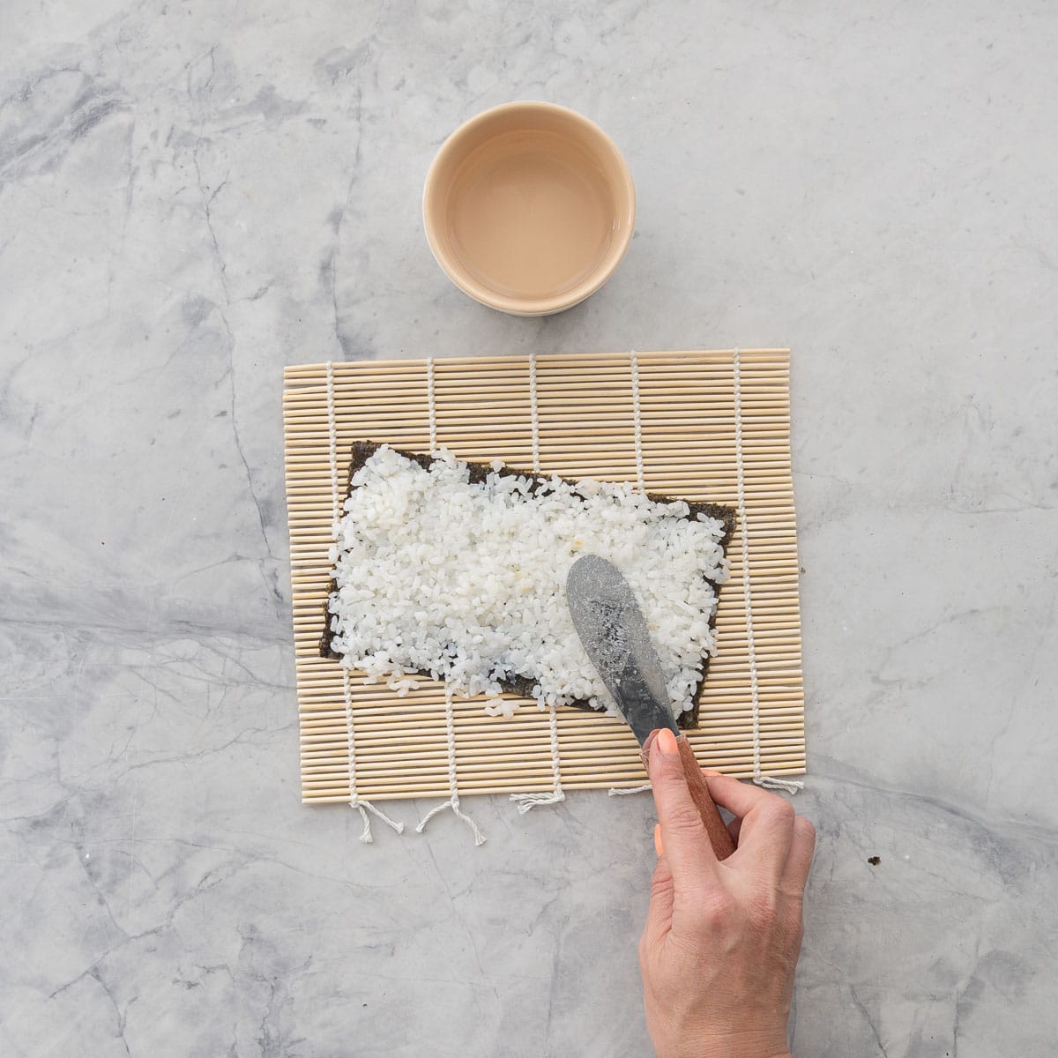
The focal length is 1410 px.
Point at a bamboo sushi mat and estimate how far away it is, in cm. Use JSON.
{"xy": [571, 446], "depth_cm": 68.3}
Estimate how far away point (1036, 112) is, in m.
0.70
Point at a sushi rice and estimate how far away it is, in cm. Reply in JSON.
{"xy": [509, 578], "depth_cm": 66.5}
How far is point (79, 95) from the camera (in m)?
0.69
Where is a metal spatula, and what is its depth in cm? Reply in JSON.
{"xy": [634, 671], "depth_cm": 65.1}
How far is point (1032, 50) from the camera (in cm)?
69.6
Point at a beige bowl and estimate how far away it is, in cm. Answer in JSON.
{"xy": [528, 208], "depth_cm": 65.8}
